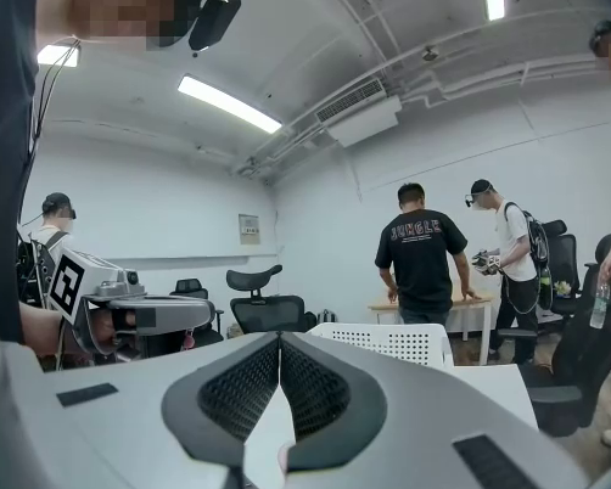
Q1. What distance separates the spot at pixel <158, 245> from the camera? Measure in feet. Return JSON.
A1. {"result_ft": 6.5}

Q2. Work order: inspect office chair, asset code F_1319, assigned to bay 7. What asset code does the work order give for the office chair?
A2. The work order gives the asset code F_1319.

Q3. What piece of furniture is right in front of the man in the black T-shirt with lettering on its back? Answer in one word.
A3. Table

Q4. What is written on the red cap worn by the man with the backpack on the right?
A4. The cap that man is wearing is black, not red, and no writing can be made out on it.

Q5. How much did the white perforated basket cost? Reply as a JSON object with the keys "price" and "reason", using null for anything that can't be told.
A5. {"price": null, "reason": "The photo does not show what the basket cost."}

